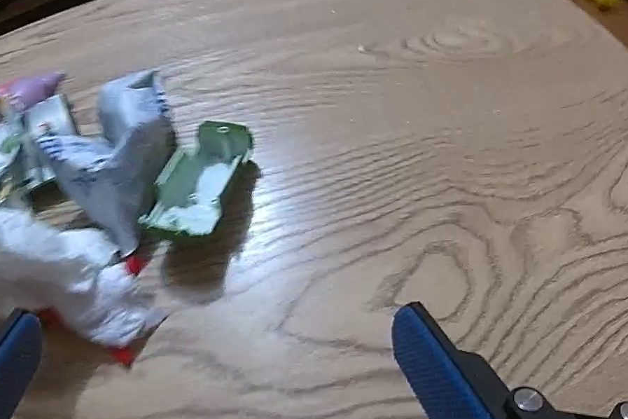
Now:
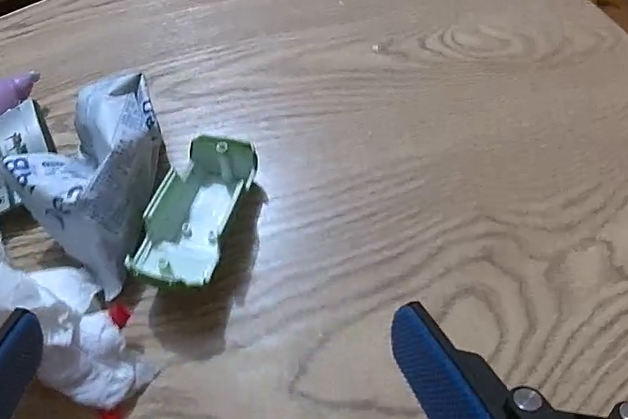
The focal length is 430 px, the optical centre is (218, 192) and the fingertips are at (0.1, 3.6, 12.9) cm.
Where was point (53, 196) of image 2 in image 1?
[80, 167]
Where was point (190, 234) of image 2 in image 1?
[196, 202]
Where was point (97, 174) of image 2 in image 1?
[119, 149]
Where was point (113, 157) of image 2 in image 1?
[133, 135]
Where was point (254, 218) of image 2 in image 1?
[249, 189]
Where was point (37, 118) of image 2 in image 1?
[64, 109]
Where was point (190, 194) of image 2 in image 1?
[196, 170]
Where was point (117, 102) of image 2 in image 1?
[135, 93]
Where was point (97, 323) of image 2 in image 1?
[115, 272]
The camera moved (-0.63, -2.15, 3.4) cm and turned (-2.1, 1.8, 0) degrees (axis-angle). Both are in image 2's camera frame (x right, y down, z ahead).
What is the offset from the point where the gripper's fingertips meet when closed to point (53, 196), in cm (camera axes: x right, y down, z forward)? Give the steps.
Match in image 1: (80, 167)
Lens distortion: small
With the camera's turn undone = (80, 167) rotated by (2.1, -1.8, 0) degrees = (65, 151)
Parallax in y = 151 − 196 = -45 px
Pixels from centre = 151 − 192 = -41 px
Depth = (focal length × move down − pixels from centre × move ahead) / parallax = (430 × (-2.15) − (-41) × 3.4) / (-45) = (-924.5 − (-139.4)) / (-45) = -785.1 / (-45) = 17.4 cm
Right of the camera ≈ -7.0 cm
Down from the camera ≈ 0.2 cm
From the fingertips = (right, down, depth) − fingertips = (-7.0, 0.2, 17.4) − (0.1, 3.6, 12.9) = (-7.1, -3.4, 4.5) cm
Between the fingers? no
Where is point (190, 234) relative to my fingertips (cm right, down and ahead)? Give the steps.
Match in image 1: (196, 202)
Lens distortion: small
With the camera's turn undone = (196, 202) rotated by (2.1, -1.8, 0) degrees = (182, 186)
Parallax in y = 186 − 234 = -48 px
Pixels from centre = 186 − 192 = -6 px
Depth = (focal length × move down − pixels from centre × move ahead) / parallax = (430 × (-2.15) − (-6) × 3.4) / (-48) = (-924.5 − (-20.4)) / (-48) = -904.1 / (-48) = 18.8 cm
Right of the camera = (x − centre x) × depth / focal length = (190 − 218) × 18.8 / 430 = -1.2 cm
Down from the camera = (y − centre y) × depth / focal length = (234 − 192) × 18.8 / 430 = 1.8 cm
From the fingertips = (right, down, depth) − fingertips = (-1.2, 1.8, 18.8) − (0.1, 3.6, 12.9) = (-1.3, -1.8, 5.9) cm
Between the fingers? no
